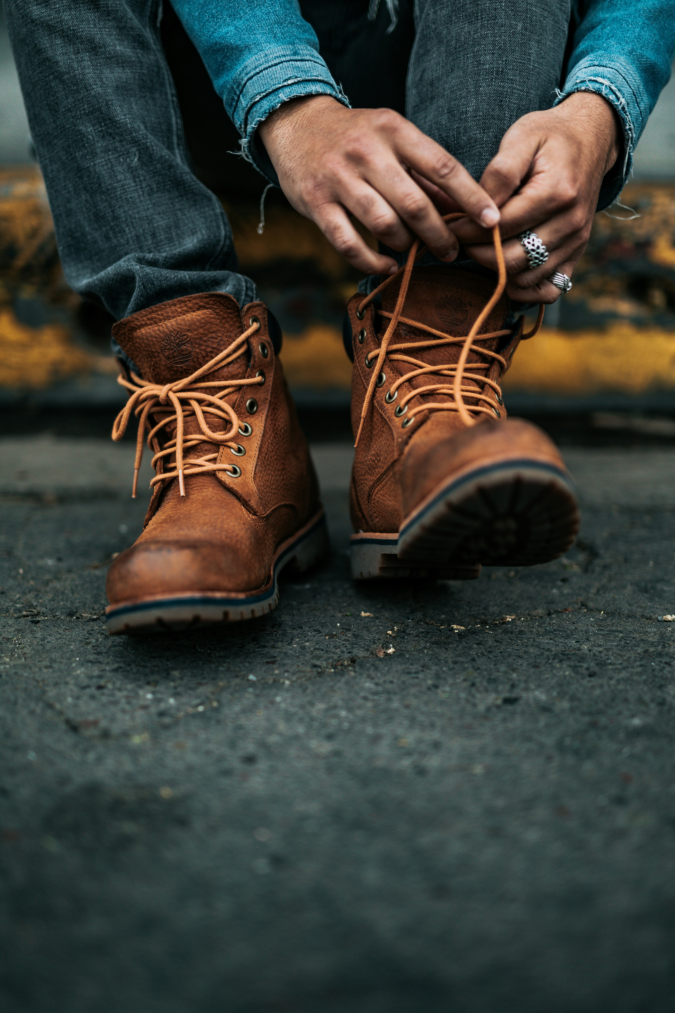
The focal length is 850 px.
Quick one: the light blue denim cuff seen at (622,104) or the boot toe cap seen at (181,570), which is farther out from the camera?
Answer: the light blue denim cuff
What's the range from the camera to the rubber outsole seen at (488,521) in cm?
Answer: 51.8 centimetres
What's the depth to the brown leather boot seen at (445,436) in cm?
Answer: 59.1 centimetres
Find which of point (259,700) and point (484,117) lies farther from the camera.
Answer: point (484,117)
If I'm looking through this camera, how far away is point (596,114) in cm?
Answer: 63.3 centimetres
